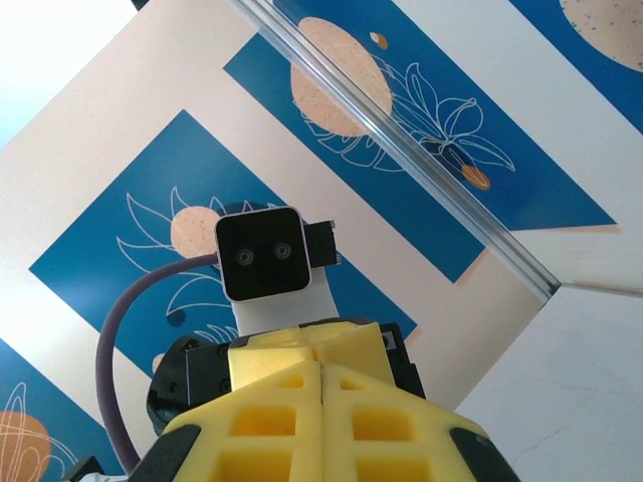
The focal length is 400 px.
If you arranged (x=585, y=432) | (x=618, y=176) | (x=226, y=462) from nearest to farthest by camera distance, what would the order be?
(x=226, y=462) → (x=618, y=176) → (x=585, y=432)

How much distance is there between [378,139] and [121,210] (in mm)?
511

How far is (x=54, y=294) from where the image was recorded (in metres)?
0.729

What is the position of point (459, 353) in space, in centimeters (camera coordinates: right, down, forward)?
(27.8, 22.4, 78.1)

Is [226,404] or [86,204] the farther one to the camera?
[86,204]

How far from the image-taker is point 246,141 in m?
0.762

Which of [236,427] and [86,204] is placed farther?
[86,204]

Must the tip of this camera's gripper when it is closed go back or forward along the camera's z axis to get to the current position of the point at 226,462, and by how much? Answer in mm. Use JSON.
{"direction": "back", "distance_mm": 36}

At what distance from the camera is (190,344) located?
25.9 cm

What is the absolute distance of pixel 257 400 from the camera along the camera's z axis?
7.2 cm

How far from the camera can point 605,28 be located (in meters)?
0.325

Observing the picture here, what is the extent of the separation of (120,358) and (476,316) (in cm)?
69.4

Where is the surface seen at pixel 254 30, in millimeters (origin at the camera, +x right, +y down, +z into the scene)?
(-127, -412, 768)

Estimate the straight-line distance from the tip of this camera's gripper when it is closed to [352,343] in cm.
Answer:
1.9

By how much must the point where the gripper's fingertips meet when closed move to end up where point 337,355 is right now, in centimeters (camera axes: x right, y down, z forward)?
(0.3, -0.4, 0.9)

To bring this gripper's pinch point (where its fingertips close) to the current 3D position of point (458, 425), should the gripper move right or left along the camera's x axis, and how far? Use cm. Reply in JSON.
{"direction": "right", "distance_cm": 2.1}

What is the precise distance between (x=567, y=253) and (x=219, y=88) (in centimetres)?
69.3

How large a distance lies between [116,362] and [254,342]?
731 mm

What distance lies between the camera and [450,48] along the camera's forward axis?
479 mm

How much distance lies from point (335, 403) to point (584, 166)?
52.0cm

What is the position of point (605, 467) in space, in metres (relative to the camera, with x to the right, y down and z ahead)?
(0.313, 0.248, 0.429)

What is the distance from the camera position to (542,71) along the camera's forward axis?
40.6 cm

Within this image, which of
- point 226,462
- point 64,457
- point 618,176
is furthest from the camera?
point 64,457

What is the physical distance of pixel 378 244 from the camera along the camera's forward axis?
2.542 ft

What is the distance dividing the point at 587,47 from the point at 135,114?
71.7 centimetres

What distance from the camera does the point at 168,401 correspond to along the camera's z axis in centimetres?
22.9

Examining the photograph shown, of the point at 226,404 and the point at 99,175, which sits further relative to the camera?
the point at 99,175
